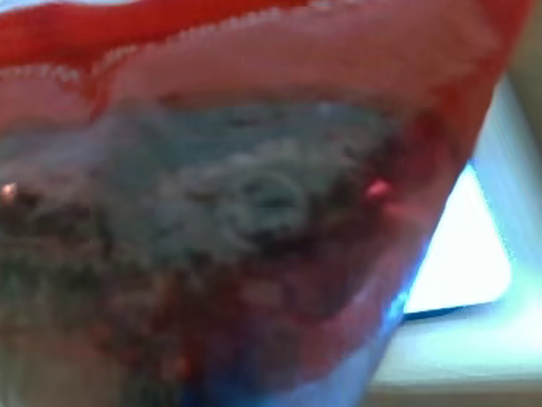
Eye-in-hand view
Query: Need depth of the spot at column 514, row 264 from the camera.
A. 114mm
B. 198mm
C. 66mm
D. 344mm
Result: B.
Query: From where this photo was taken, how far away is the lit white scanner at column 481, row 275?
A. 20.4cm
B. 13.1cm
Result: A.
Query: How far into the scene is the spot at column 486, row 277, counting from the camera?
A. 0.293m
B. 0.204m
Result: B.
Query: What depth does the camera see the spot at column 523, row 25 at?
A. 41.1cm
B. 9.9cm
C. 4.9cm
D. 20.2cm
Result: D.
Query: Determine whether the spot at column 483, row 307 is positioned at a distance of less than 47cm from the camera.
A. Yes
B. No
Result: A.
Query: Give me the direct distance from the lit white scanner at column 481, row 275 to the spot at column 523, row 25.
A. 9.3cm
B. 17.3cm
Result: A.
